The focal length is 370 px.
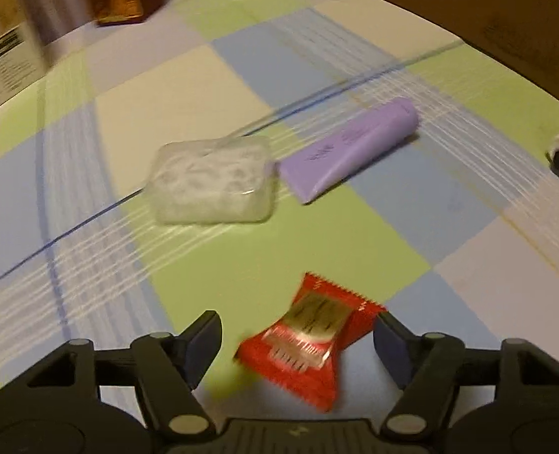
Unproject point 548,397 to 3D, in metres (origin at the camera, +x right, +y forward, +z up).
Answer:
(0.055, 0.056, -0.035)

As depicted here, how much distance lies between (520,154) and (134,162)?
315mm

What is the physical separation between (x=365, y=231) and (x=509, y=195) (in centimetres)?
11.3

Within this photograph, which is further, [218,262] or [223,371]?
[218,262]

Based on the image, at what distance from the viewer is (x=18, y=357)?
20.3cm

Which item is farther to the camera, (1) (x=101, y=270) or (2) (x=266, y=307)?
(1) (x=101, y=270)

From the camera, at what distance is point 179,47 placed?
391 millimetres

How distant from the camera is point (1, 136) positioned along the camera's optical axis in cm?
35.3

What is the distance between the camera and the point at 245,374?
0.19 m

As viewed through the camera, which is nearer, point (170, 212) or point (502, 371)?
point (502, 371)

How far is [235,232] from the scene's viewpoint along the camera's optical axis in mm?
240

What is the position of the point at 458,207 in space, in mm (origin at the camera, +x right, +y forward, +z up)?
(120, 229, 14)

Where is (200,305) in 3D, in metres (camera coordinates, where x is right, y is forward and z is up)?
(-0.047, 0.214, -0.046)

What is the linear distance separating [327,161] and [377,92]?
4.21 inches

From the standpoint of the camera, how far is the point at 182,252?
0.776 feet

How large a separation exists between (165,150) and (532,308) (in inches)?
10.48

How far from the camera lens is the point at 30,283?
0.776 feet

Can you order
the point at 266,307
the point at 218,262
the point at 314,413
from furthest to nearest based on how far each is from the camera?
the point at 218,262, the point at 266,307, the point at 314,413

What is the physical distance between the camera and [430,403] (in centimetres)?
6.5

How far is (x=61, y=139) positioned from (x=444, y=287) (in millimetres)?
363

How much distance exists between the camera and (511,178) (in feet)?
0.78

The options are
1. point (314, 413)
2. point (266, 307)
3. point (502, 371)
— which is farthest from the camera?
point (266, 307)

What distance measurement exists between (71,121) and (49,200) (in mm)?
108
